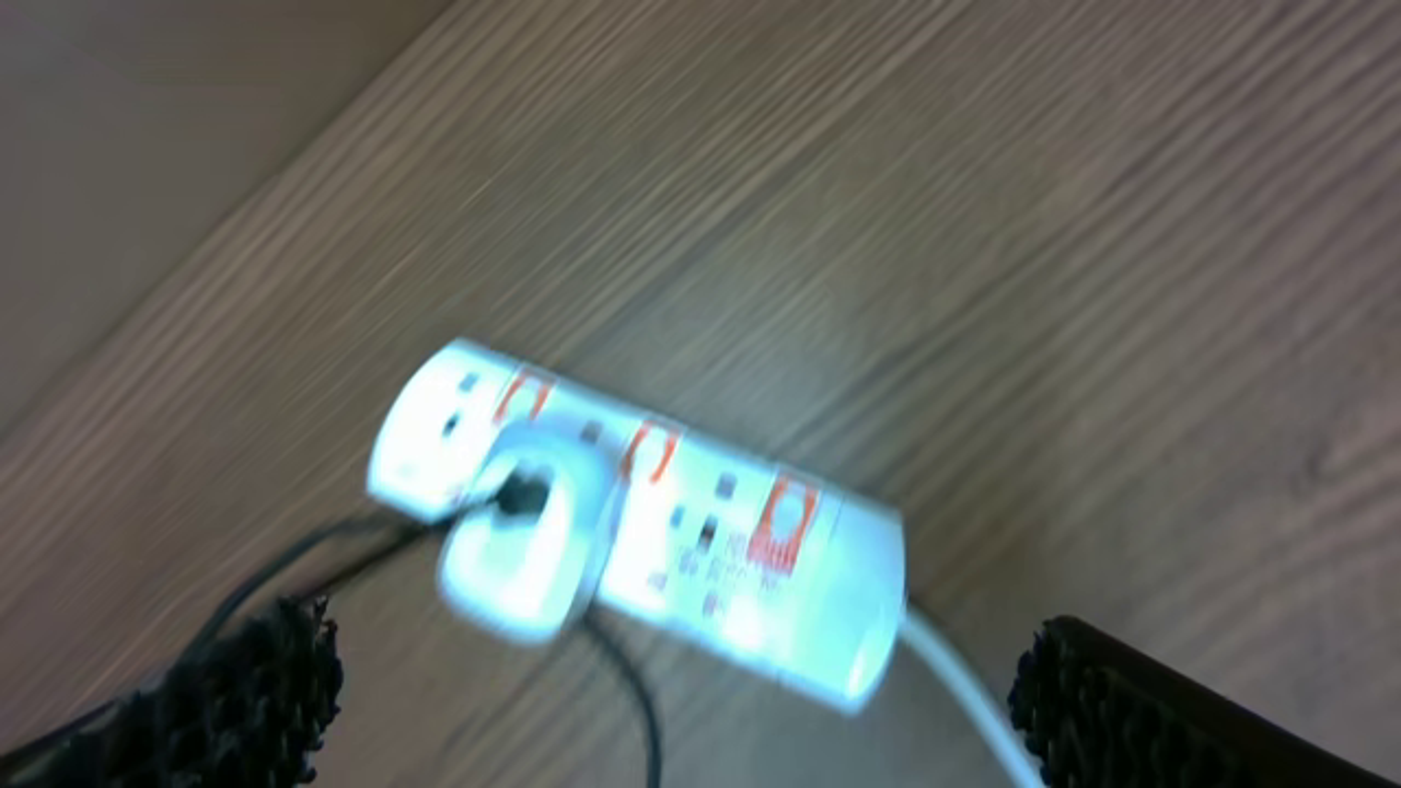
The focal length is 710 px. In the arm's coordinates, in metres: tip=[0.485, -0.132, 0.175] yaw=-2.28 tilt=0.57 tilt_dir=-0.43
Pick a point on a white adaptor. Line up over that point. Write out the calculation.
White adaptor: pixel (692, 535)
Going straight down, the gripper lands at: (772, 545)
Error right in the image ≈ -0.028 m
Error up in the image ≈ 0.004 m
Image right, in the arm's axes = (cos(yaw), sin(yaw)) = (cos(-2.28), sin(-2.28)) = (-0.651, -0.759)
Image up, in the arm's axes = (-sin(yaw), cos(yaw)) = (0.759, -0.651)
Move = error right · image right + error up · image up = -0.028 · (-0.651, -0.759) + 0.004 · (0.759, -0.651) = (0.021, 0.019) m
Goal = tip + move = (0.485, -0.132) + (0.021, 0.019) = (0.506, -0.113) m
Length of the move = √(0.021² + 0.019²) = 0.028 m
Lined up to begin with (within 0.02 m)? 0.028 ≥ 0.02, so no
